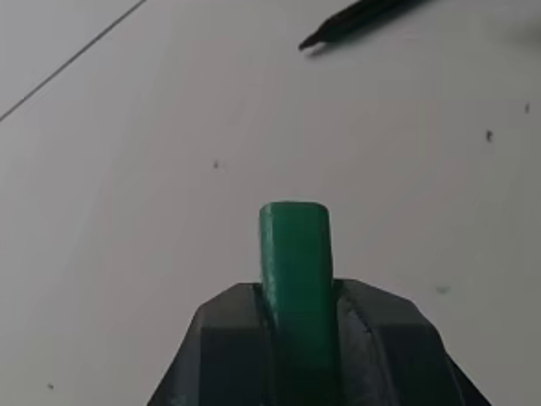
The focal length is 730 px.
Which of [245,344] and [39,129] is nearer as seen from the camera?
[245,344]

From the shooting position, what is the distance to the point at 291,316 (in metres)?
0.09

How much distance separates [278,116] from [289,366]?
0.18 metres

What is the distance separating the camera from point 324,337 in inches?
3.57

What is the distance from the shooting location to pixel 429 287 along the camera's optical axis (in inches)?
8.07

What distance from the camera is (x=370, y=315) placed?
0.269ft

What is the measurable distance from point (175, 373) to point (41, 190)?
0.599 feet

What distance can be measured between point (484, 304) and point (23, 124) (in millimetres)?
177

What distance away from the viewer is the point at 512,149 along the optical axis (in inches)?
9.58

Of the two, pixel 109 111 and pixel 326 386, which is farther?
pixel 109 111

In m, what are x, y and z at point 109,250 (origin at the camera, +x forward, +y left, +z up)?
(0.222, 0.050, -0.015)

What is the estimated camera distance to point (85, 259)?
219 mm

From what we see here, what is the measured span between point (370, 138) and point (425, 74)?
0.04 metres

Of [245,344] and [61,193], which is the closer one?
[245,344]

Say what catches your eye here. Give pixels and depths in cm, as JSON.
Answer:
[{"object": "cap", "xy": [299, 302], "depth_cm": 9.3}]

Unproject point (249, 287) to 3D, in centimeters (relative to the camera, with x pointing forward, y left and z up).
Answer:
(9.8, 0.3, -1.2)

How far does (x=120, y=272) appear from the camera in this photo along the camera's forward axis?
0.21 metres

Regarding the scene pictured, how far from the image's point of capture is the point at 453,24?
295 millimetres
